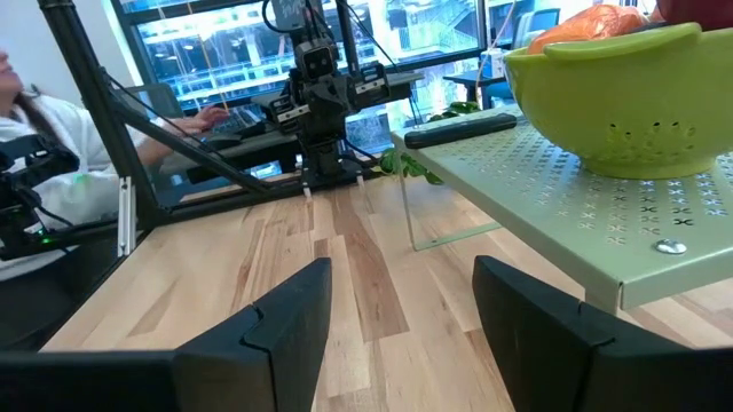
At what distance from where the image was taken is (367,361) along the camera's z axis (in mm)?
316

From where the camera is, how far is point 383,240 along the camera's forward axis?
1.670ft

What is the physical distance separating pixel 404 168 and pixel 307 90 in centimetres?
18.8

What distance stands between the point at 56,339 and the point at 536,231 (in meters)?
0.536

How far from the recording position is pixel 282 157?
1.024m

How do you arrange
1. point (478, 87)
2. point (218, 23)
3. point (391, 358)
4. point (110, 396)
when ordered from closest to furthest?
point (110, 396)
point (391, 358)
point (478, 87)
point (218, 23)

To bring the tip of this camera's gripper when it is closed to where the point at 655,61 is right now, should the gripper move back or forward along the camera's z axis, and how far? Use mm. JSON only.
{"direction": "forward", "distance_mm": 25}

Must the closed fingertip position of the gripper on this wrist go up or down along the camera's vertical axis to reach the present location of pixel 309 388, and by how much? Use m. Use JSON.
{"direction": "down", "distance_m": 0.022}

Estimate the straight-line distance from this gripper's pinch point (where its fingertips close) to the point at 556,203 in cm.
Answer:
11.9

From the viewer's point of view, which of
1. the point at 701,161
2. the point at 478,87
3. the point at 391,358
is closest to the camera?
the point at 701,161

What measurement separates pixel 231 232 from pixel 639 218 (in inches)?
23.38

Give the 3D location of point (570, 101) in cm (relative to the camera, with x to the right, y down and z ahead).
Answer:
(9.1, -4.9, 17.1)

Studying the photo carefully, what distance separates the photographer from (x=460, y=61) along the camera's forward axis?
3.437 meters

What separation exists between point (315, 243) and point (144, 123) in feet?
1.328

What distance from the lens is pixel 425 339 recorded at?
328 mm

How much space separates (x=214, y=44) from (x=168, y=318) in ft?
11.032

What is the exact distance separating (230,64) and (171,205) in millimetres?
2917

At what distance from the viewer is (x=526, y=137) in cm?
30.6

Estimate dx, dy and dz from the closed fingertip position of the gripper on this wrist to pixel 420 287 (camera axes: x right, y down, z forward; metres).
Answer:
(0.039, 0.069, 0.288)

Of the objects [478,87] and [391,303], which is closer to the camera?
[391,303]

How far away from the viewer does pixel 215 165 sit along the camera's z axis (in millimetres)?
709

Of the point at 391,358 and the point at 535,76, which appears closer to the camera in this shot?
the point at 535,76

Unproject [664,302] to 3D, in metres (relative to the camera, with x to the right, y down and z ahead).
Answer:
(0.249, 0.083, 0.315)

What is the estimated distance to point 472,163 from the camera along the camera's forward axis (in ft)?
0.889

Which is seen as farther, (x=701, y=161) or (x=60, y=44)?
(x=60, y=44)

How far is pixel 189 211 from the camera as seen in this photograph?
737mm

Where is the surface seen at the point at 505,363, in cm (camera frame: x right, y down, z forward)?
(3.1, 3.7, 8.7)
